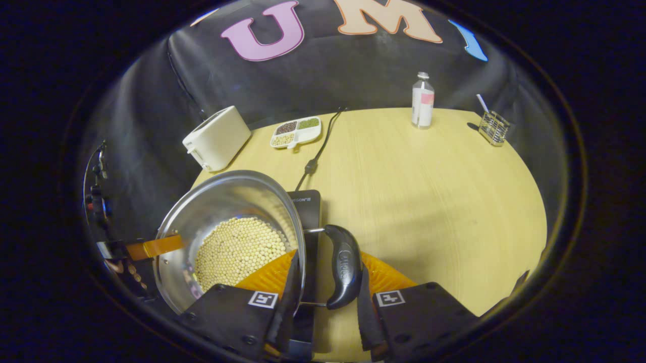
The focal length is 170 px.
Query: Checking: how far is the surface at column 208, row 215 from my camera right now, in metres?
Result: Roughly 0.220 metres
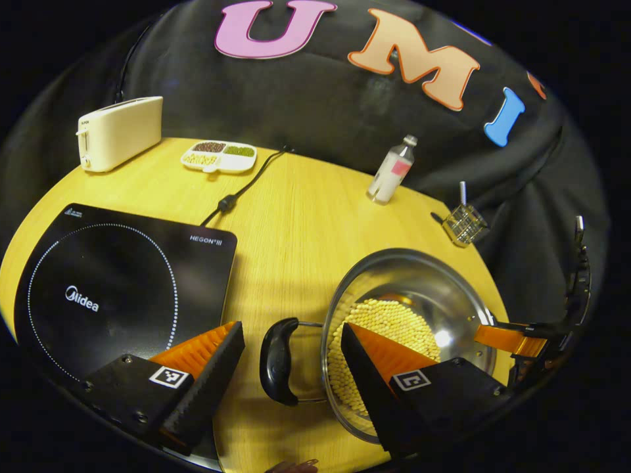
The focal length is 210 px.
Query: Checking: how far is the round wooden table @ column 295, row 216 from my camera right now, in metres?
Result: Roughly 0.327 metres
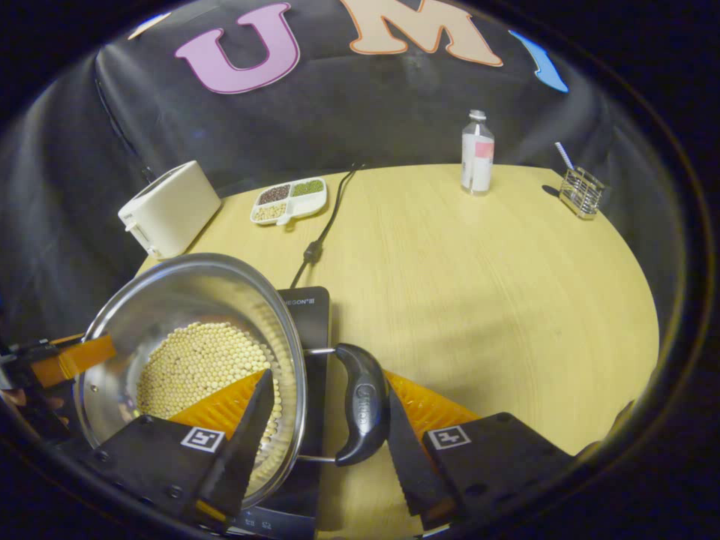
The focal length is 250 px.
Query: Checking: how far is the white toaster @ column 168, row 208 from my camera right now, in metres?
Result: Roughly 0.322 metres
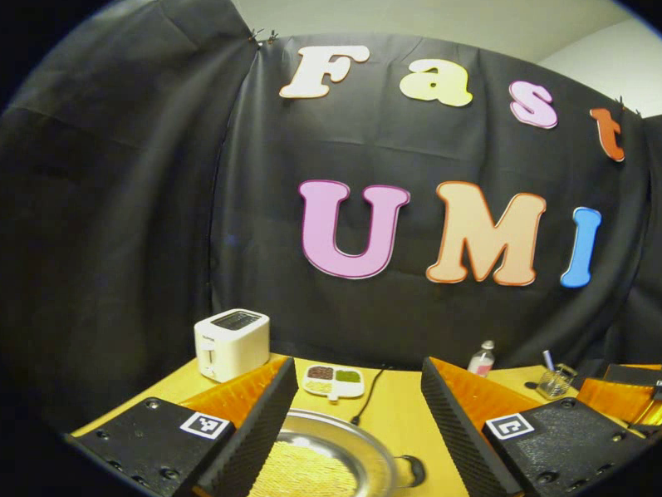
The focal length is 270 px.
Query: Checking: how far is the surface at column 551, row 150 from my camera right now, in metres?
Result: Roughly 0.507 metres
